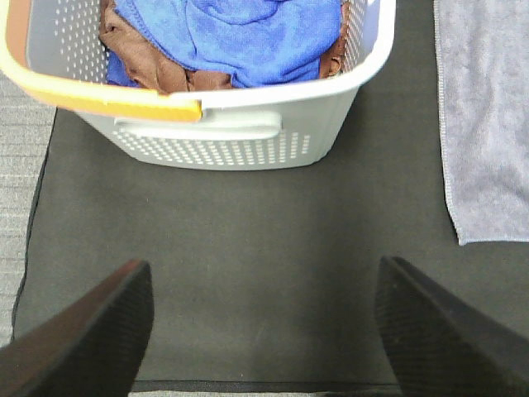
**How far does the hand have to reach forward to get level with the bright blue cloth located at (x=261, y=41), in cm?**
Roughly 32.9 cm ahead of the tips.

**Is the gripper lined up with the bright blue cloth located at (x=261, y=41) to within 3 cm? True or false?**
false

